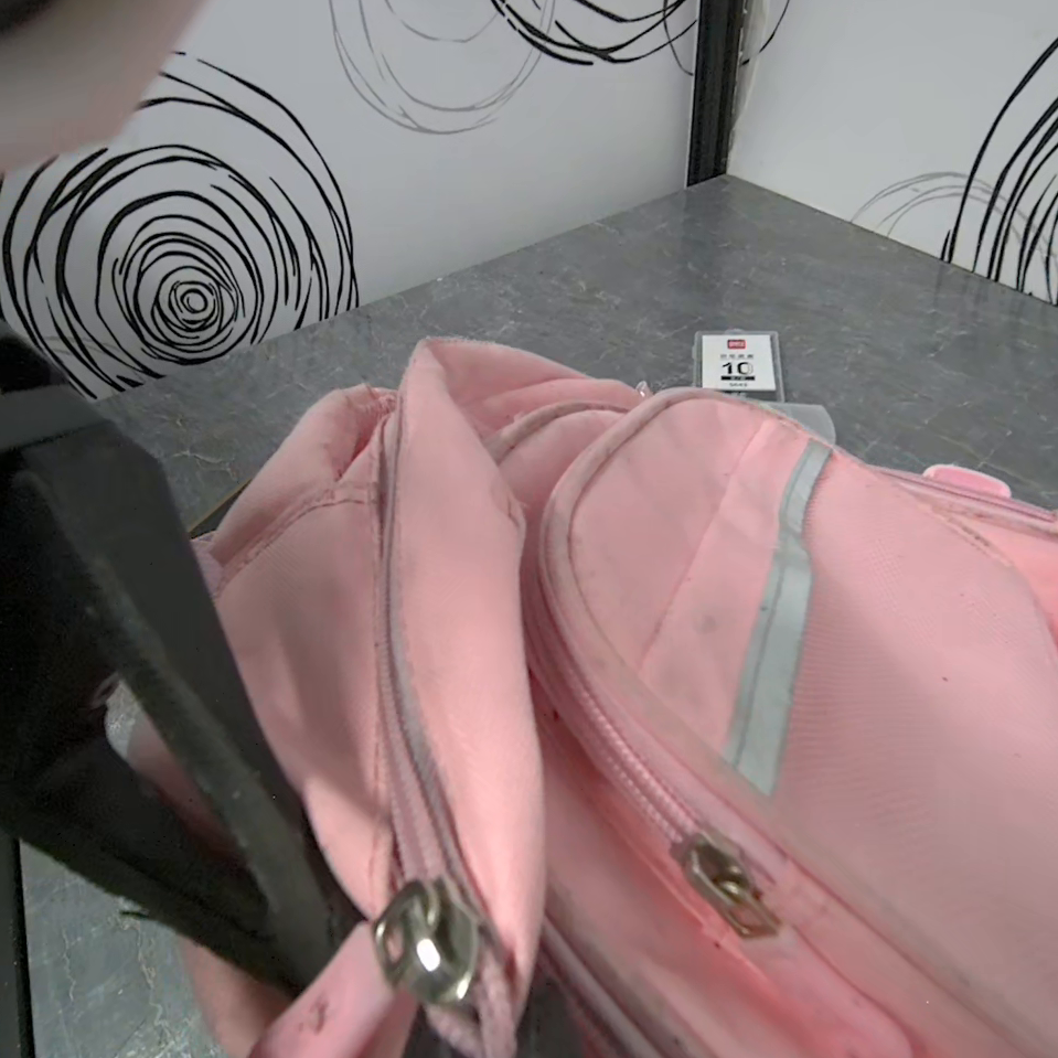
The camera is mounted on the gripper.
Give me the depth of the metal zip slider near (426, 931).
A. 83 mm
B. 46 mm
A. 83 mm
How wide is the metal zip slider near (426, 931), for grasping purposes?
12 mm.
